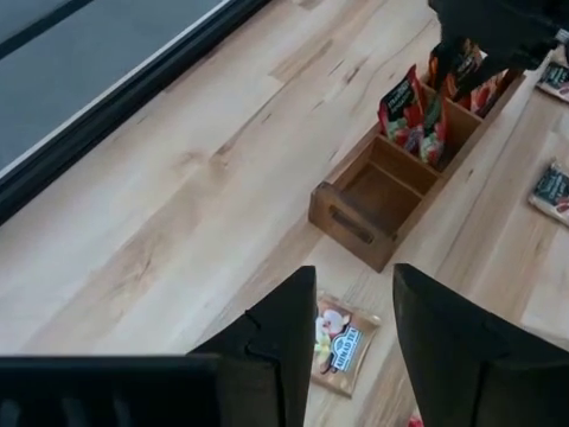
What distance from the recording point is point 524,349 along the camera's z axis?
0.186ft

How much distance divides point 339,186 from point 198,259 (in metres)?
0.133

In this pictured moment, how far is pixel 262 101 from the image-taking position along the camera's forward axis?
404 mm

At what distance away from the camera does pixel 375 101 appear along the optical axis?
403 millimetres

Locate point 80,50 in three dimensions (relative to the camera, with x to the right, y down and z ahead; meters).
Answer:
(-0.821, -0.659, 1.638)

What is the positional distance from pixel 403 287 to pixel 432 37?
45.3 centimetres

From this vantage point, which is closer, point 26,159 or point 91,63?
point 26,159

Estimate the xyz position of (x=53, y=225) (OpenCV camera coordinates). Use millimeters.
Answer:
(-193, 11, 342)

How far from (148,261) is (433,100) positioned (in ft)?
0.933

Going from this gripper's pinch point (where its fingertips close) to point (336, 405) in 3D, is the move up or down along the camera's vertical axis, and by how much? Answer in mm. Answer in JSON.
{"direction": "down", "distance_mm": 118}

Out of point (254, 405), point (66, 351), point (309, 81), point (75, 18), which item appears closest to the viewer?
point (254, 405)

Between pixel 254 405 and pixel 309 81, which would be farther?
pixel 309 81

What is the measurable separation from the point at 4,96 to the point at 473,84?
1.738 metres

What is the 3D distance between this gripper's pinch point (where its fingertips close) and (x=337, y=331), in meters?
0.198

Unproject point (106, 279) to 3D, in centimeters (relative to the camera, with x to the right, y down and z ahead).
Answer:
(-14.2, 5.3, 32.1)

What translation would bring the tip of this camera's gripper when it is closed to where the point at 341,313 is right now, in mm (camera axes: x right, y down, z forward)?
(24, 59, 191)

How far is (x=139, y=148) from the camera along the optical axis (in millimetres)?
378

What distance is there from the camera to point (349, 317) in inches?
11.69

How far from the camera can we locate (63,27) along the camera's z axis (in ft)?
5.562

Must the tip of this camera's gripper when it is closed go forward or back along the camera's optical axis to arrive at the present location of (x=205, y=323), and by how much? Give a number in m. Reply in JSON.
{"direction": "forward", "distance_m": 0.195}

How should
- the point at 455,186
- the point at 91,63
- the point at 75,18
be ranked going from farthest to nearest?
the point at 75,18, the point at 91,63, the point at 455,186

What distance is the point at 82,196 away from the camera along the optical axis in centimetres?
35.5

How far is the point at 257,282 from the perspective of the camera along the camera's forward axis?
316 millimetres

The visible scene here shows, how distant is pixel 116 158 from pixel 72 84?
56.01 inches

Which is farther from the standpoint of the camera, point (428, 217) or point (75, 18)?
point (75, 18)

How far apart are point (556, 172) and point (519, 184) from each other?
0.137 feet

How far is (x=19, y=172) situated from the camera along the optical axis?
35.2 cm
